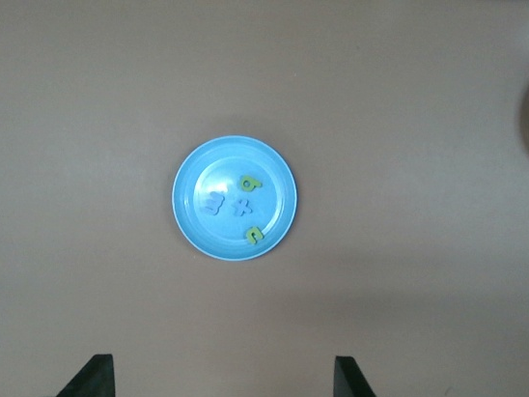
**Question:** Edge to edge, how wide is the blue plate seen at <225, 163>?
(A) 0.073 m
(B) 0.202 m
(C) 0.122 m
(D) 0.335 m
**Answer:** B

